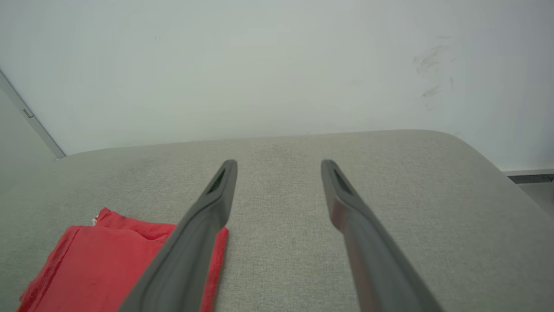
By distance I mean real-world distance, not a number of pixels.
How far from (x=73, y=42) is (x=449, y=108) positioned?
46.10 inches

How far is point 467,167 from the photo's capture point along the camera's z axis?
1.178ft

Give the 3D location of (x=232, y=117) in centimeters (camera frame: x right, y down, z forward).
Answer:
(-14.4, -12.3, 70.4)

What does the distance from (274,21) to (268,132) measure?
0.325 m

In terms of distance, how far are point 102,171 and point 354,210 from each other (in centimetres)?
59.5

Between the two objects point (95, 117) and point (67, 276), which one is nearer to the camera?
point (67, 276)

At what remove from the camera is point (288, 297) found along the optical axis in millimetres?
222

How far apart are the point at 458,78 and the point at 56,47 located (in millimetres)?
1221

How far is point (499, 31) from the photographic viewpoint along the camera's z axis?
1.630 feet

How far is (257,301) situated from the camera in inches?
8.77

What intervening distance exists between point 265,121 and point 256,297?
1.783ft

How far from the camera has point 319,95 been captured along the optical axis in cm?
63.6

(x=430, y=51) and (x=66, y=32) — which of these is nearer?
(x=430, y=51)

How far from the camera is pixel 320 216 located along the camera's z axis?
0.973ft

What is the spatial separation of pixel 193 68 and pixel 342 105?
1.525 ft

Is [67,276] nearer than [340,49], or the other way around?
[67,276]

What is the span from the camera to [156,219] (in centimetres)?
32.9

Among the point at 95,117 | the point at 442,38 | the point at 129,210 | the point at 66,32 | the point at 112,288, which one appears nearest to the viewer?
the point at 112,288

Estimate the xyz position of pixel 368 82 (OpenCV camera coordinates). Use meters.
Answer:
(0.269, -0.205, 0.601)

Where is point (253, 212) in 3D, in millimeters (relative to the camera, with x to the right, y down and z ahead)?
(-33, 88, 315)

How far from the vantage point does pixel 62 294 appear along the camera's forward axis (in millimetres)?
226

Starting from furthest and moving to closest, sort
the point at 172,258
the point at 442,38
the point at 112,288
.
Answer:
the point at 442,38 > the point at 112,288 > the point at 172,258

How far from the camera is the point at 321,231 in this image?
0.278 metres
